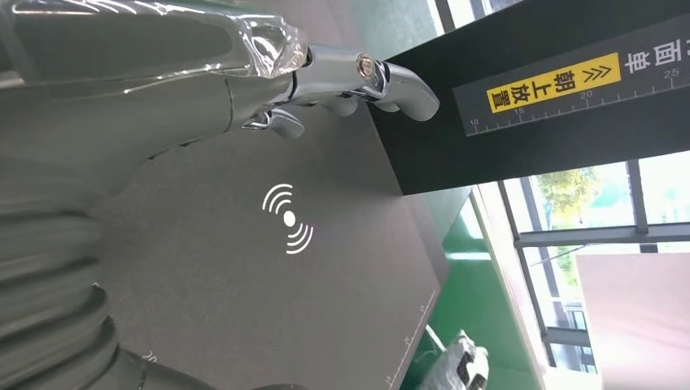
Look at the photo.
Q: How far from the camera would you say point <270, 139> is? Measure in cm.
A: 22.0
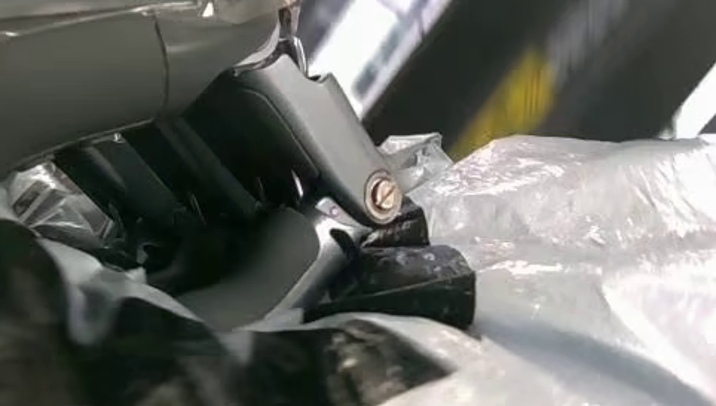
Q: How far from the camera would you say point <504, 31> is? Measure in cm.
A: 28.9
